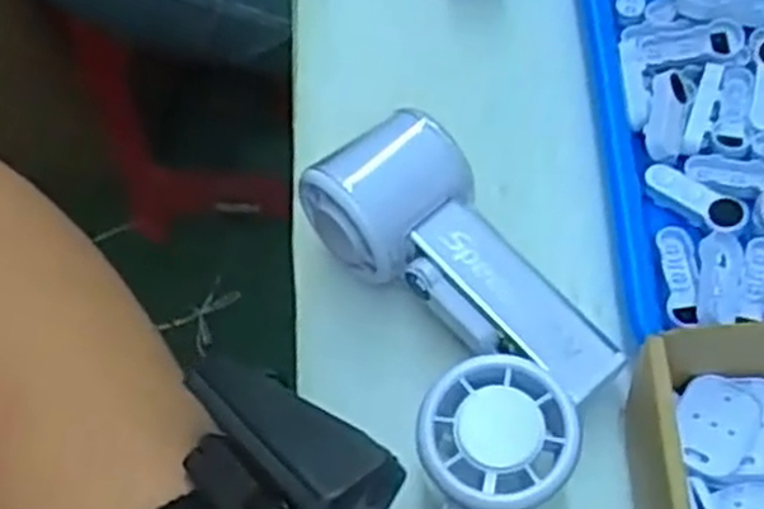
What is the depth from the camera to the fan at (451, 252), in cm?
40.0
